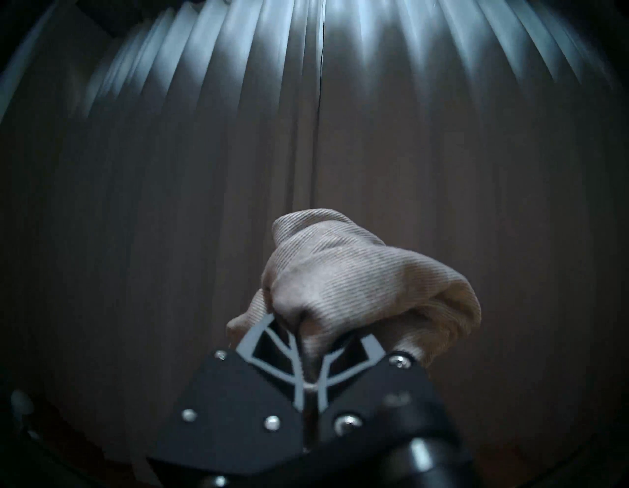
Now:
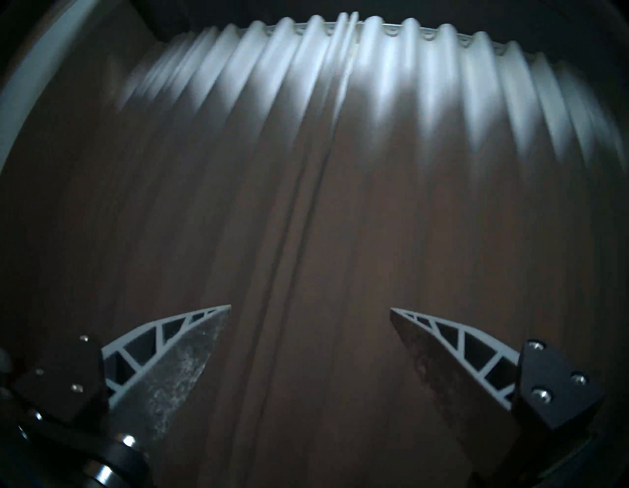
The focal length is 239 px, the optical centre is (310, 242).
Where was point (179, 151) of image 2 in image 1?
[156, 136]
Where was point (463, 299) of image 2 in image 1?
[493, 231]
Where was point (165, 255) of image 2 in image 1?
[165, 249]
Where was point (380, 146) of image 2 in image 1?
[374, 85]
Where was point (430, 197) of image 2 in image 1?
[439, 130]
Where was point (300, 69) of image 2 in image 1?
[270, 23]
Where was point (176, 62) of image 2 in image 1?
[136, 50]
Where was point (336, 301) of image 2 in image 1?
hidden
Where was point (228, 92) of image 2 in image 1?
[196, 64]
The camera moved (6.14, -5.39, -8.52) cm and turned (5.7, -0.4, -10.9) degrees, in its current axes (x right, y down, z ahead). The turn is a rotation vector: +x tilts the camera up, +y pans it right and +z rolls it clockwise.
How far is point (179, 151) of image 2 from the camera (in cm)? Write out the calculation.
Same point in image 1: (156, 136)
Lens distortion: too large to triangulate
Depth ≈ 124.2 cm
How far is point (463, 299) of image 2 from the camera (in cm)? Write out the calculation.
Same point in image 1: (493, 231)
Lens distortion: too large to triangulate
Depth ≈ 83.4 cm
